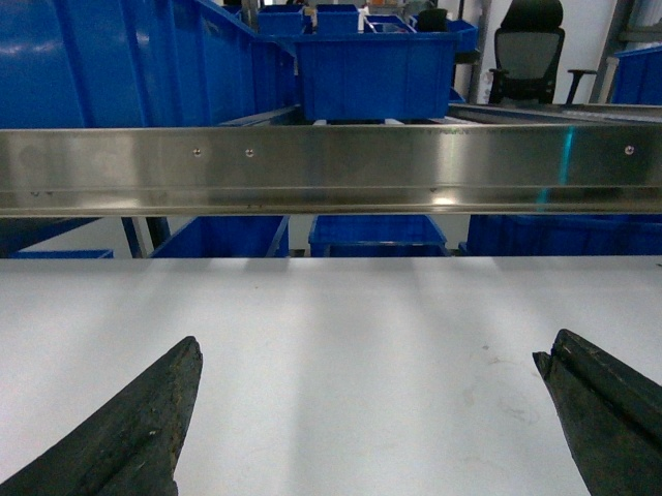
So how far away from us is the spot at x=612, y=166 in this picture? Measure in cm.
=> 46.8 cm.
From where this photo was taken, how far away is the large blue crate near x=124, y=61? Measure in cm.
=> 43.6 cm.
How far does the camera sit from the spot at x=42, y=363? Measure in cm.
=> 40.1 cm.
